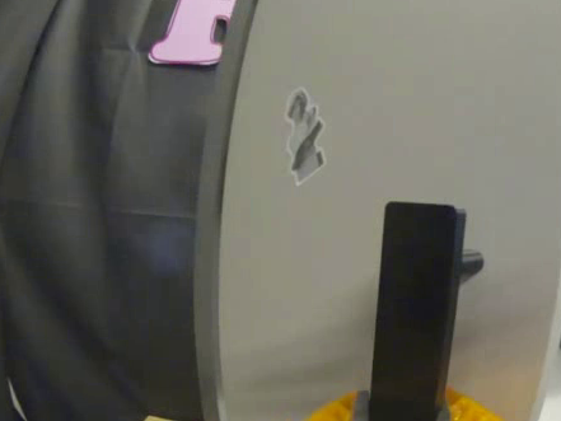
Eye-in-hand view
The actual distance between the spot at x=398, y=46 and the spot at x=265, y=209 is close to 12.4 centimetres.
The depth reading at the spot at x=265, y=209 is 23.0 centimetres.
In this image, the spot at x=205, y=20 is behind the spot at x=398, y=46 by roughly 58.6 centimetres.
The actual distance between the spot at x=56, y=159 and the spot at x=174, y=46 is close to 38.6 centimetres.
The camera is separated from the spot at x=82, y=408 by 86.7 centimetres.
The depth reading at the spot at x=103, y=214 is 83.8 centimetres.
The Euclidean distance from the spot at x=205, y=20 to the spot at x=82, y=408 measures 109.5 centimetres.
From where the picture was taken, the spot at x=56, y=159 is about 82.9 centimetres away.
